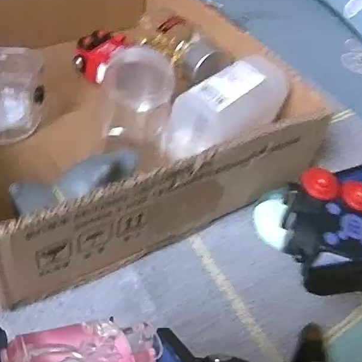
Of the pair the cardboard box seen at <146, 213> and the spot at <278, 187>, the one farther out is the spot at <278, 187>.
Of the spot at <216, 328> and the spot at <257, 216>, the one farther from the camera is the spot at <257, 216>.
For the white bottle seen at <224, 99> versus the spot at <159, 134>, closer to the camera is the white bottle seen at <224, 99>.
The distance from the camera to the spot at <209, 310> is 26.7 centimeters.
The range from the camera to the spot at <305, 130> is 29.0 centimeters.
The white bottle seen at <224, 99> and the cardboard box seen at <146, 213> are 9.1 centimeters apart.
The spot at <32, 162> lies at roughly 29.6 centimeters from the camera.
